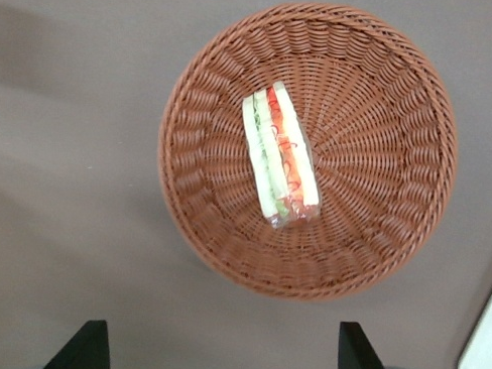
Q: Could you tell me how far to the left or right the basket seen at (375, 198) is from the fingers?
A: 0.144 m right
Q: Sideways and up-down adjustment to point the claw at the sandwich?
A: 0.033 m right / 0.054 m up
Q: How far is the sandwich in front of your fingers, counting only the gripper's forward direction?
A: About 0.180 m
Q: Question for the scene: gripper goes 0.11 m ahead in its facing direction — is the basket still beyond it? Answer yes or no.
A: Yes
